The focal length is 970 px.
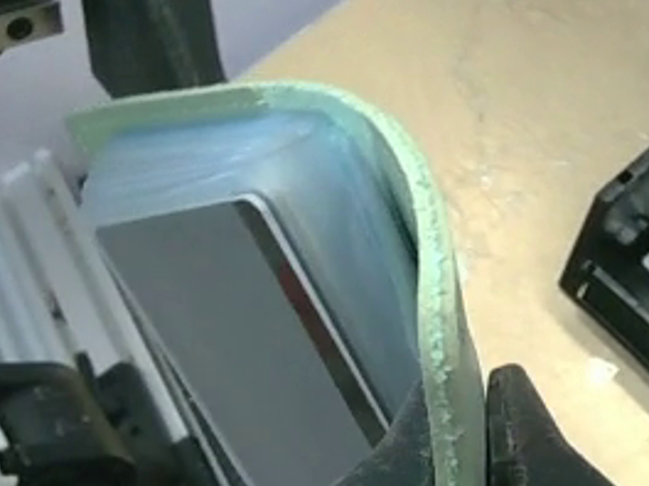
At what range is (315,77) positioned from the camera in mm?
683

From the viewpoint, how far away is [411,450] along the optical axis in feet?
0.347

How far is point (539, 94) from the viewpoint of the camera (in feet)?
1.974

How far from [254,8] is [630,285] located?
360 mm

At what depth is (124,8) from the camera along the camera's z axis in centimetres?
19.9

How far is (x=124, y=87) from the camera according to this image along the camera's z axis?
0.216 metres

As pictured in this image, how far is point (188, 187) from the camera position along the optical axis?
17.5cm

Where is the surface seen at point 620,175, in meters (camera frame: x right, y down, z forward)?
(0.148, -0.034, 0.470)

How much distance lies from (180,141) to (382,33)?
519 millimetres

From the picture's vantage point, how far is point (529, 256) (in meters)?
0.557

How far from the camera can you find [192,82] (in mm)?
190

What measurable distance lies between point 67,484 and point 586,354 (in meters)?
0.270

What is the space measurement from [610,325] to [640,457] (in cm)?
7.1

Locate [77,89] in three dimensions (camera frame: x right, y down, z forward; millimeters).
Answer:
(-169, -107, 715)

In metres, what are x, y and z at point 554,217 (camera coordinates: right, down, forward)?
(0.136, -0.015, 0.560)

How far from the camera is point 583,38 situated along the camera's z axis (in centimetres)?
60.7
